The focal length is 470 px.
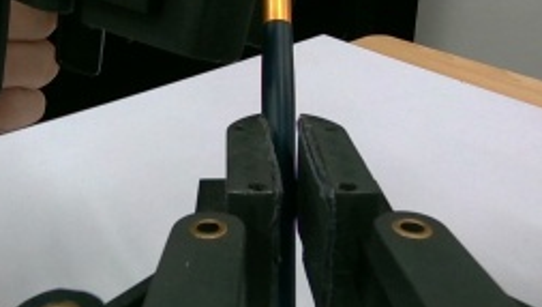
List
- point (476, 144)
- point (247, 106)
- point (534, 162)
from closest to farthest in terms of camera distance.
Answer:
point (534, 162) → point (476, 144) → point (247, 106)

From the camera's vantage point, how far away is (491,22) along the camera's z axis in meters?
1.471

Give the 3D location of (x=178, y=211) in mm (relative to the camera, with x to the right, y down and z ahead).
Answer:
(-63, 39, 316)

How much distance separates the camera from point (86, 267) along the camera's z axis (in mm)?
276

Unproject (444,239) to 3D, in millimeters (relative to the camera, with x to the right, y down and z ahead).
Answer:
(24, 12, 68)

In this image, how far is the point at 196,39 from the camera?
10.1 cm

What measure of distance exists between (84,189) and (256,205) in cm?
30.1

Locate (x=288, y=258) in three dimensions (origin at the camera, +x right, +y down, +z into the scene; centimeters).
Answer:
(0.3, 2.0, 8.9)

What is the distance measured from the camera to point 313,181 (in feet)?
0.271

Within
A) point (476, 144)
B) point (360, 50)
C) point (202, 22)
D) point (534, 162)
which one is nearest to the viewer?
point (202, 22)

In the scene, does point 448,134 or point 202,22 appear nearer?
point 202,22

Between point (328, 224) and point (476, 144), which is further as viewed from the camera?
point (476, 144)

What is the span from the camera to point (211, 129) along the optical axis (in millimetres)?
409

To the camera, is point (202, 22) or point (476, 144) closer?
point (202, 22)

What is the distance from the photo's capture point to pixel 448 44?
5.315 feet

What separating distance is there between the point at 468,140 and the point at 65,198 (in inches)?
12.14

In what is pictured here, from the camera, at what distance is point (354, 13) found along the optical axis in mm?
1485

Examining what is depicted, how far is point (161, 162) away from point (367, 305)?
0.311 meters

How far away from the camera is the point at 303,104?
44.1 cm

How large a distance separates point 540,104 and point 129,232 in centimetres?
39.1

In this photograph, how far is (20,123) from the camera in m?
0.173

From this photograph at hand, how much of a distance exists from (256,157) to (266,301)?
2.4cm

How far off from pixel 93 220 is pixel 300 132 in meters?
0.255
